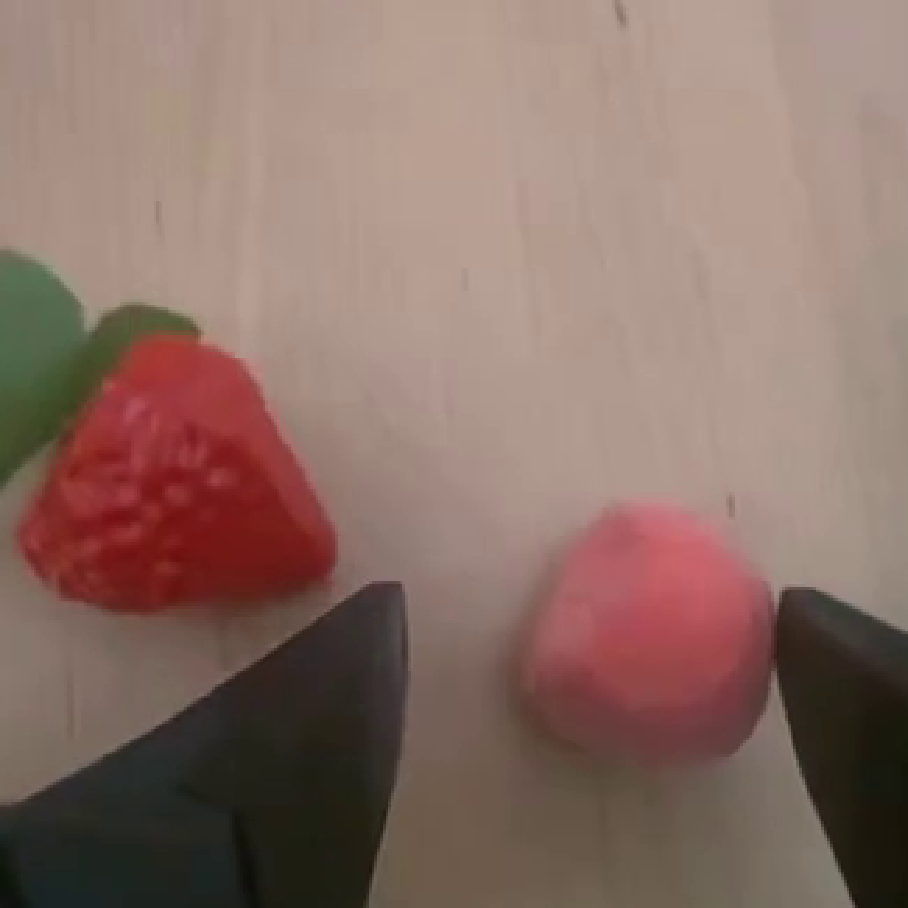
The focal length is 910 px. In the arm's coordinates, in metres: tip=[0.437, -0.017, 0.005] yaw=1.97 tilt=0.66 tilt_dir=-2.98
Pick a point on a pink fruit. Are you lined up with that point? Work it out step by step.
Pink fruit: at (649, 643)
Spot straight below the gripper: (591, 654)
Error right in the image ≈ 0.006 m
Error up in the image ≈ 0.002 m
Image right, in the arm's axes = (cos(yaw), sin(yaw)) = (cos(1.97), sin(1.97)) = (-0.389, 0.921)
Image up, in the arm's axes = (-sin(yaw), cos(yaw)) = (-0.921, -0.389)
Move = error right × image right + error up × image up = 0.006 × (-0.389, 0.921) + 0.002 × (-0.921, -0.389) = (-0.004, 0.005) m
Goal = tip + move = (0.437, -0.017) + (-0.004, 0.005) = (0.433, -0.012) m
Distance to move = √((-0.004)² + 0.005²) = 0.006 m
Lined up (within 0.02 m)? 0.006 < 0.02, so yes
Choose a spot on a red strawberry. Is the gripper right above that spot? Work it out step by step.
Red strawberry: at (177, 518)
Spot straight below the gripper: (591, 654)
Error right in the image ≈ -0.047 m
Error up in the image ≈ 0.011 m
Image right, in the arm's axes = (cos(yaw), sin(yaw)) = (cos(1.97), sin(1.97)) = (-0.389, 0.921)
Image up, in the arm's axes = (-sin(yaw), cos(yaw)) = (-0.921, -0.389)
Move = error right × image right + error up × image up = -0.047 × (-0.389, 0.921) + 0.011 × (-0.921, -0.389) = (0.008, -0.048) m
Goal = tip + move = (0.437, -0.017) + (0.008, -0.048) = (0.445, -0.065) m
Distance to move = √(0.008² + (-0.048)²) = 0.049 m
Lined up (within 0.02 m)? 0.049 ≥ 0.02, so no
